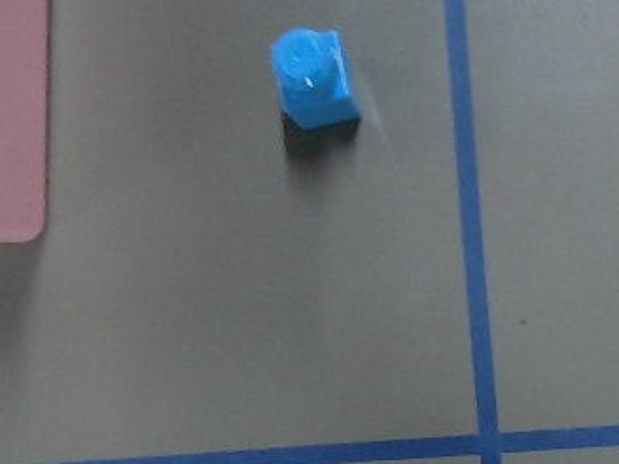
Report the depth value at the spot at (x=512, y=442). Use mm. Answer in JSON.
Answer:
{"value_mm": 402}
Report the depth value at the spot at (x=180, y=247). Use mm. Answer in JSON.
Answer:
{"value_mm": 448}
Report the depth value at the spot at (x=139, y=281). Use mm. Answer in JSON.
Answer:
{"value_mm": 450}
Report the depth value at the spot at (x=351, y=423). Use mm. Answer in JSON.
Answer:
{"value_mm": 420}
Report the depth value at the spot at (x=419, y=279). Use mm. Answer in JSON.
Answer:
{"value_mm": 420}
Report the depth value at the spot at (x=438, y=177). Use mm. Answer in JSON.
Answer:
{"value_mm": 423}
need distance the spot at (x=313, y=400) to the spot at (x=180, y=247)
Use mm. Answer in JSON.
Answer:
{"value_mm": 102}
